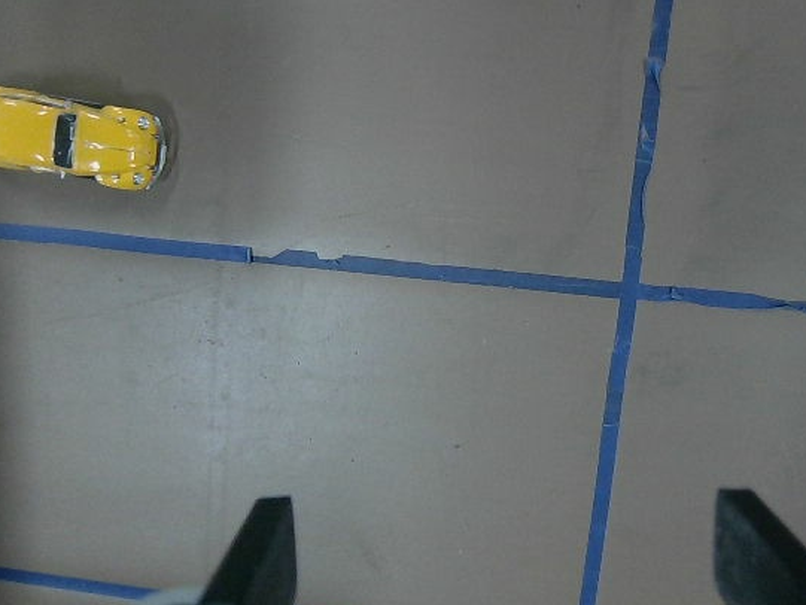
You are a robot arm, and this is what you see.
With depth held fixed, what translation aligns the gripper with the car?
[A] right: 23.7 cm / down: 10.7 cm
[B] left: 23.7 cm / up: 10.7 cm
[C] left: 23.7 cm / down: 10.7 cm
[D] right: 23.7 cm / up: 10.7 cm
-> [B]
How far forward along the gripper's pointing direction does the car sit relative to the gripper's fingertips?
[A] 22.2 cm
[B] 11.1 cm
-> [A]
